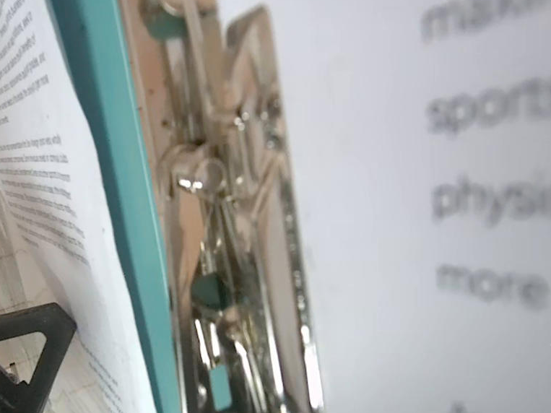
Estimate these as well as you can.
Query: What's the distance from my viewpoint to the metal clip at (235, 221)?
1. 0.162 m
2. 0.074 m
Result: 2
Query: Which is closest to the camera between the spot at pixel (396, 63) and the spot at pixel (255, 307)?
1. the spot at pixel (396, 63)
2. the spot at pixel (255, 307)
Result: 1
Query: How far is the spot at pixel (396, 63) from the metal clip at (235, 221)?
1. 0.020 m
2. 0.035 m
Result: 2
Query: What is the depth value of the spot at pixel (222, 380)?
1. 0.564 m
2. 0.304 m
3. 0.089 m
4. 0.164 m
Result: 3
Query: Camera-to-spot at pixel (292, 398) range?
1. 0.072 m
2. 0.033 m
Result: 1
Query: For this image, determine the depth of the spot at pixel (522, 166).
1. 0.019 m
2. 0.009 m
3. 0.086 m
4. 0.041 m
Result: 4
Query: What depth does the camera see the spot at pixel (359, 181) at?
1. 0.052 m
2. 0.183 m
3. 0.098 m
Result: 1
